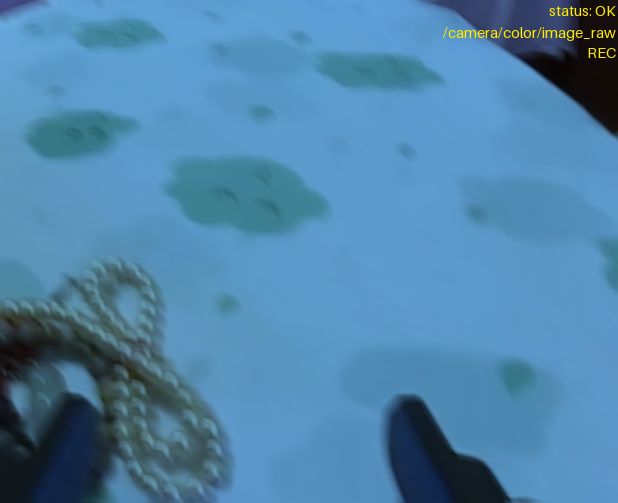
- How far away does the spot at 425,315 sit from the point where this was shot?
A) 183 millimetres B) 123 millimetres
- A) 183 millimetres
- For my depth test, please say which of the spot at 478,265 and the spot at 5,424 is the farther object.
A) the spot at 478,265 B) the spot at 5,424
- A) the spot at 478,265
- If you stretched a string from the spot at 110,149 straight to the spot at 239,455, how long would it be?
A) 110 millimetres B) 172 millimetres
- B) 172 millimetres
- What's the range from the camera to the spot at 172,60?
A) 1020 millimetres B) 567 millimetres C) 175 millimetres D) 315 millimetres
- D) 315 millimetres
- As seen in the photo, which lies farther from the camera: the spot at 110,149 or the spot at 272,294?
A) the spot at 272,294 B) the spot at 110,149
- B) the spot at 110,149
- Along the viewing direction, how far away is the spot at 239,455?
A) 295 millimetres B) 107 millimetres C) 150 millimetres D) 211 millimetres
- C) 150 millimetres
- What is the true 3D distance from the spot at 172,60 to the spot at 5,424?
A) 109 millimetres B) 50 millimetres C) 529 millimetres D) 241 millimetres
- D) 241 millimetres
